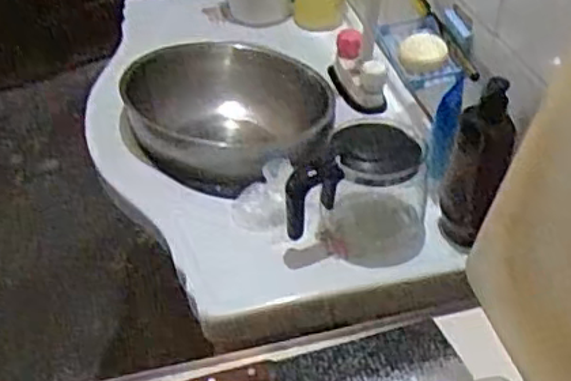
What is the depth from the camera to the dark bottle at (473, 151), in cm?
90.0
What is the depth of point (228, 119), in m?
1.08
